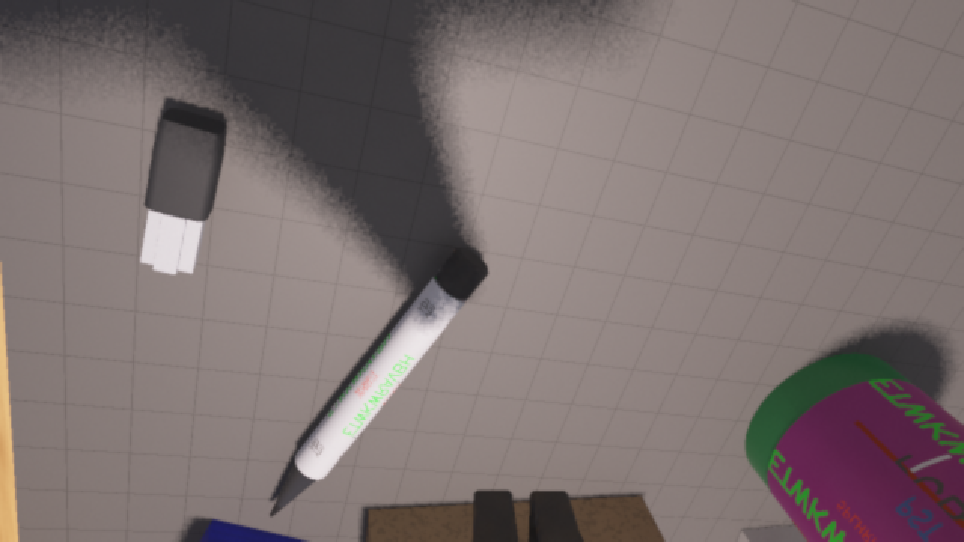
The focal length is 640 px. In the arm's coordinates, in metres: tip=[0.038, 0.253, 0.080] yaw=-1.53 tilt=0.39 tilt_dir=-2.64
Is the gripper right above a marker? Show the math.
Marker: at (384, 371)
Going straight down, the gripper lands at: (455, 308)
Offset right in the picture ≈ -0.021 m
Offset up in the picture ≈ -0.012 m
Picture right, in the arm's axes = (cos(yaw), sin(yaw)) = (cos(-1.53), sin(-1.53)) = (0.041, -0.999)
Picture up, in the arm's axes = (-sin(yaw), cos(yaw)) = (0.999, 0.041)
Move = offset right × picture right + offset up × picture up = -0.021 × (0.041, -0.999) + (-0.012) × (0.999, 0.041) = (-0.013, 0.020) m
Target = tip + move = (0.038, 0.253) + (-0.013, 0.020) = (0.025, 0.273) m
Distance to move = √((-0.013)² + 0.020²) = 0.024 m
Lined up (within 0.02 m)? 0.024 ≥ 0.02, so no
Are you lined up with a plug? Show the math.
Plug: at (181, 188)
Going straight down, the gripper lands at: (455, 308)
Offset right in the picture ≈ -0.064 m
Offset up in the picture ≈ 0.044 m
Picture right, in the arm's axes = (cos(yaw), sin(yaw)) = (cos(-1.53), sin(-1.53)) = (0.041, -0.999)
Picture up, in the arm's axes = (-sin(yaw), cos(yaw)) = (0.999, 0.041)
Move = offset right × picture right + offset up × picture up = -0.064 × (0.041, -0.999) + 0.044 × (0.999, 0.041) = (0.041, 0.066) m
Target = tip + move = (0.038, 0.253) + (0.041, 0.066) = (0.079, 0.319) m
Distance to move = √(0.041² + 0.066²) = 0.078 m
Lined up (within 0.02 m)? 0.078 ≥ 0.02, so no
